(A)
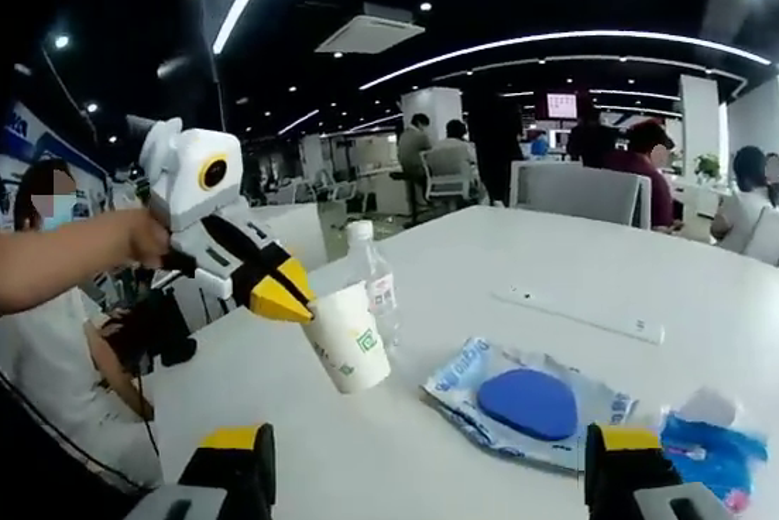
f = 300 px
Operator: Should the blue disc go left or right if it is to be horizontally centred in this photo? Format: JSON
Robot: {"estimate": "left"}
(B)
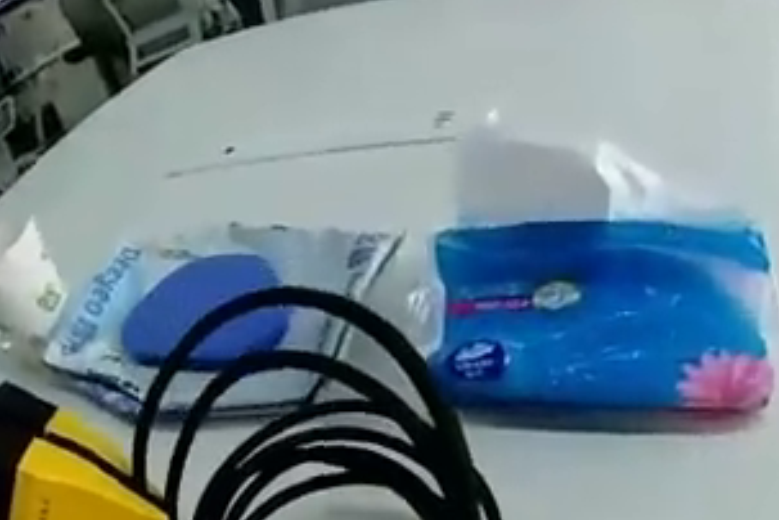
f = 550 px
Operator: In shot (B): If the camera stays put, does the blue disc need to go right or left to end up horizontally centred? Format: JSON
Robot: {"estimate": "right"}
